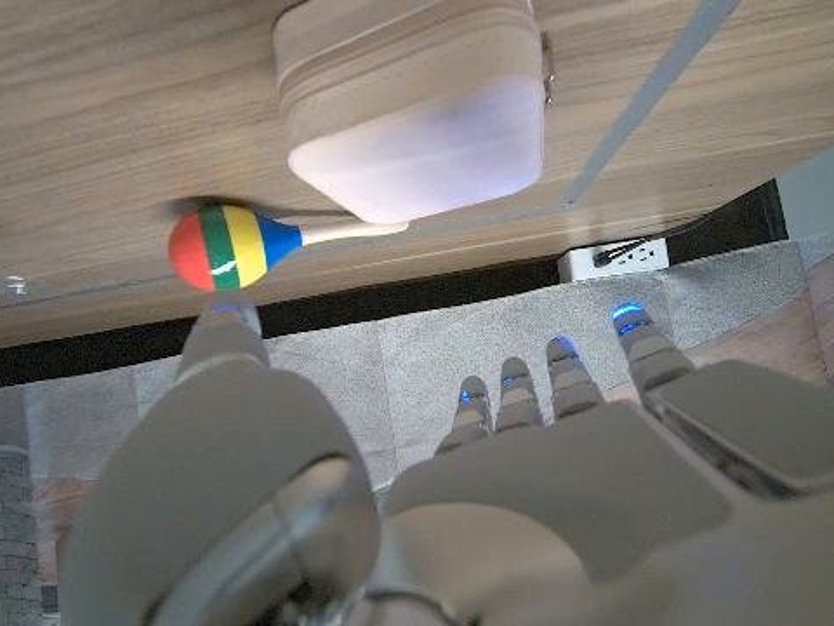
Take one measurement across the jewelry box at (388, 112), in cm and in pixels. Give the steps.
Physical size ~ 9.6 cm
Edge pixels: (280, 112), (544, 112)
Apparent size = 544 - 280 = 264 px
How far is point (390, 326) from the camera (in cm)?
61.8
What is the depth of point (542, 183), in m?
0.328
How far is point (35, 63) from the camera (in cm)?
14.8
